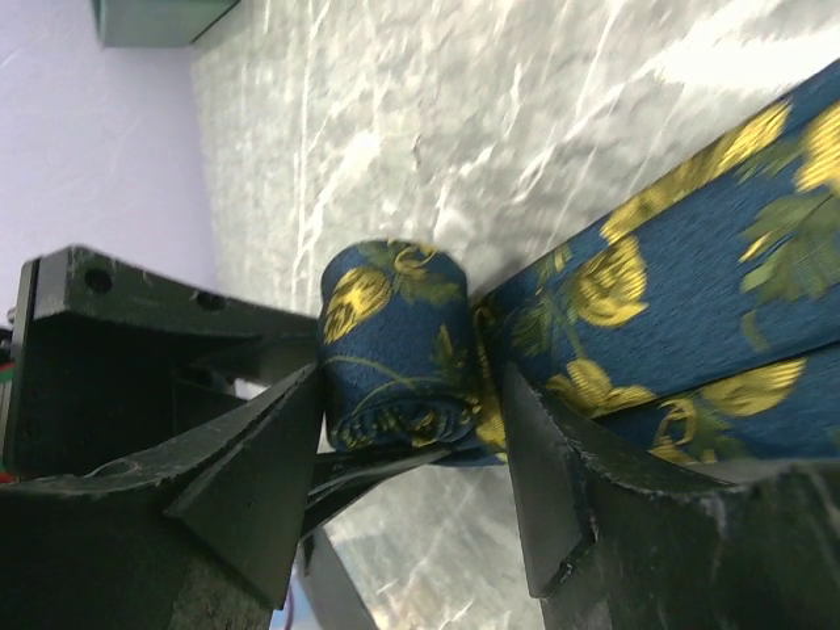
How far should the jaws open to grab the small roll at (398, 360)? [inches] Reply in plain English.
roughly 1.7 in
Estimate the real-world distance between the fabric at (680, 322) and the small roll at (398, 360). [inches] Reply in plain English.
I'd say 2.6 in.
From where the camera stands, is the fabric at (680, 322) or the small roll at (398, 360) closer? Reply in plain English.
The fabric is closer.
